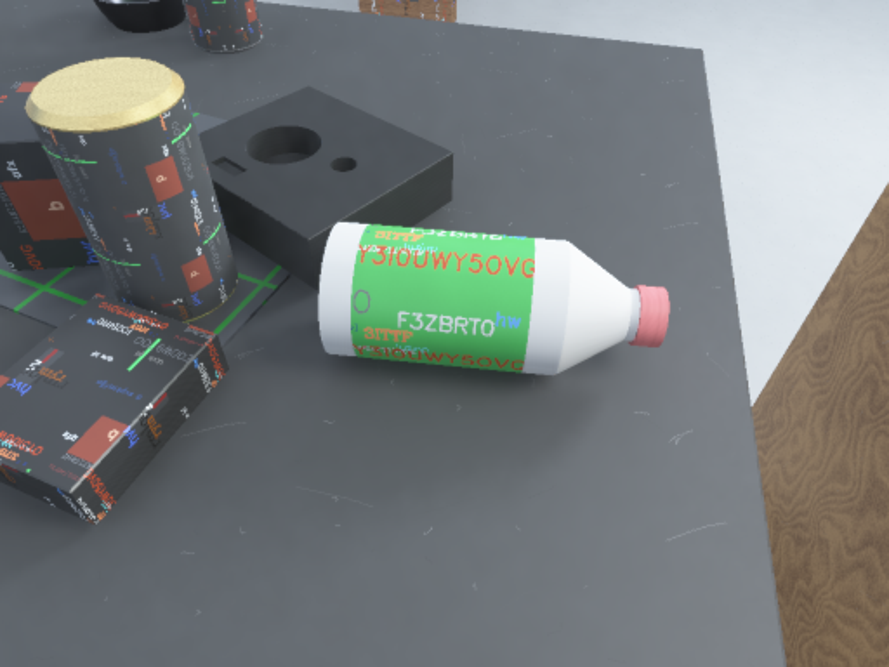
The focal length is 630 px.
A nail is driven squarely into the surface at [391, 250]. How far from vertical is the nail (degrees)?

10

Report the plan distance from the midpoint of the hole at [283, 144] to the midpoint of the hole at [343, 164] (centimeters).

4.7

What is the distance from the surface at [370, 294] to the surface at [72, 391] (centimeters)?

13.9

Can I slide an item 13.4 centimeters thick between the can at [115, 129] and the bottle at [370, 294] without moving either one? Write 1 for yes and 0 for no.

0

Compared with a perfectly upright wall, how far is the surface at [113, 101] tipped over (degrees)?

90

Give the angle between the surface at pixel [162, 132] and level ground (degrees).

90

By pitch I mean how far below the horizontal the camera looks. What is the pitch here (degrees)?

46

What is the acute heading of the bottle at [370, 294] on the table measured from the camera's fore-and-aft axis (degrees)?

85

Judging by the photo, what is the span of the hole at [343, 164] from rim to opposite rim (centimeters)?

1.7

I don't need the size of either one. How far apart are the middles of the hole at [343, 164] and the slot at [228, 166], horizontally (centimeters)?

7.1

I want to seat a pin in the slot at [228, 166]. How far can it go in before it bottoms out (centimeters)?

0.4

